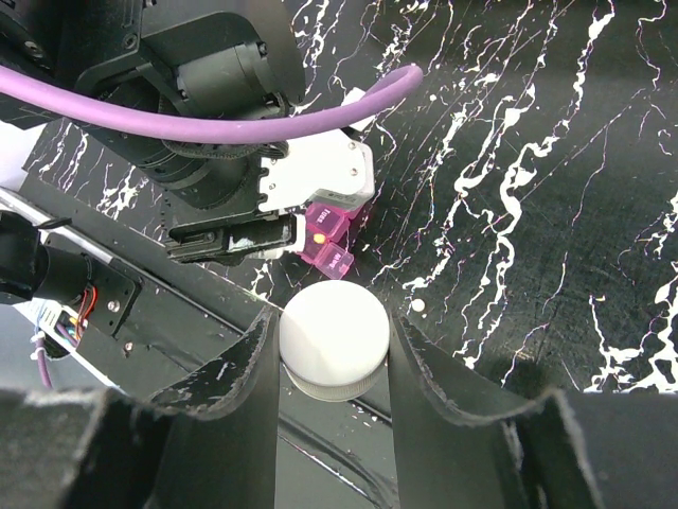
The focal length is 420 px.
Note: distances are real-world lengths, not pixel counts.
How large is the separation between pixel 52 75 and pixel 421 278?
0.294 metres

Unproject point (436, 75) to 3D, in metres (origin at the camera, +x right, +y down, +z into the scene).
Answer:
(0.095, -0.185, 0.418)

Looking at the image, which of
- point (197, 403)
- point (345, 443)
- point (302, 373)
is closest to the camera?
point (197, 403)

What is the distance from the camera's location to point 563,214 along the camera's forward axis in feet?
1.122

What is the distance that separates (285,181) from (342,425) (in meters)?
0.223

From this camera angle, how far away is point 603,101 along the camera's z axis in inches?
13.86

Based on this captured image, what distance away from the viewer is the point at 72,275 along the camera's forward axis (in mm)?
494

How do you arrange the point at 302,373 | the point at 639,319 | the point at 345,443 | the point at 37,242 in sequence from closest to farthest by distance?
the point at 302,373
the point at 639,319
the point at 345,443
the point at 37,242

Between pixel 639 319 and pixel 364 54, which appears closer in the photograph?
pixel 639 319

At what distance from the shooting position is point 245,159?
27.8cm

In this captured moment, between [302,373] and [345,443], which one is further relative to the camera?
[345,443]

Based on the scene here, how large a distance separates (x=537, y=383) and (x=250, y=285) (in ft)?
0.933

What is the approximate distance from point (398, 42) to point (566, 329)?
33.4cm

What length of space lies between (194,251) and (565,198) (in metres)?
0.300

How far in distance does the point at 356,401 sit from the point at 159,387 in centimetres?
22.4

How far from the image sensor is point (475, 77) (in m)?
0.402

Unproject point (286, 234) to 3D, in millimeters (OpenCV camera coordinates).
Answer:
(-39, -17, 285)

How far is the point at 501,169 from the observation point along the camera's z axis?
370 millimetres

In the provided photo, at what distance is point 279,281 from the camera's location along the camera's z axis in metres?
0.427

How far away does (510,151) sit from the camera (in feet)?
1.219

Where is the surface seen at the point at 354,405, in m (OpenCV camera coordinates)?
(0.010, 0.130, 0.367)

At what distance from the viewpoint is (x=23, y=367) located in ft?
1.756

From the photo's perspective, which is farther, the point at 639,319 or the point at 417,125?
the point at 417,125
